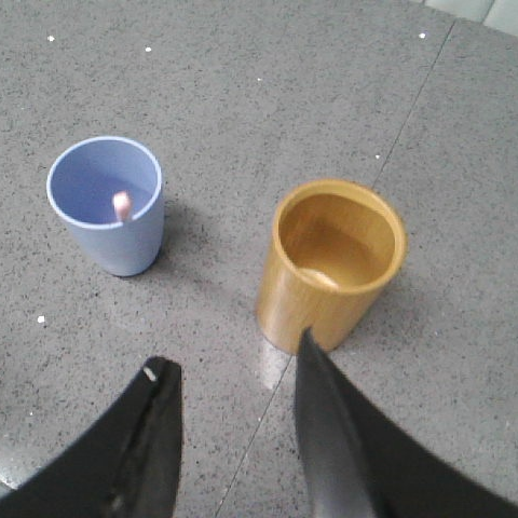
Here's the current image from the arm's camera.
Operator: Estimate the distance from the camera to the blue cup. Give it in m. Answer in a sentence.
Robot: In camera coordinates, the blue cup has a depth of 0.404 meters.
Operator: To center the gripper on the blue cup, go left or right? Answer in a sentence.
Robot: For alignment with the blue cup, the direction of travel is left.
